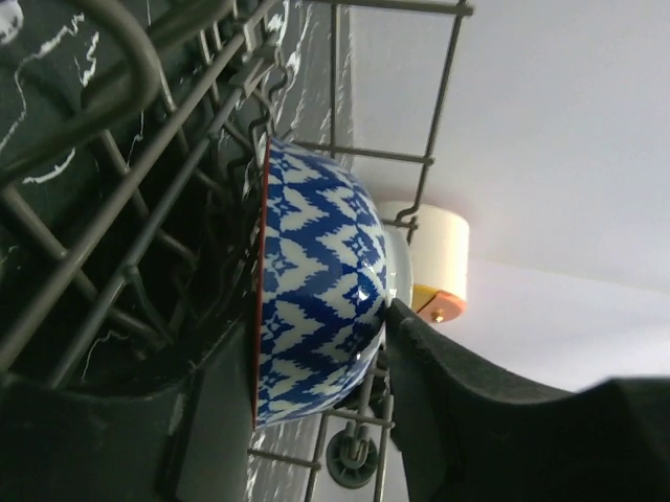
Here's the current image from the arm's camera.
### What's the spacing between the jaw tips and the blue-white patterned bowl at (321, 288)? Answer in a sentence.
The blue-white patterned bowl at (321, 288) is 1 inch away.

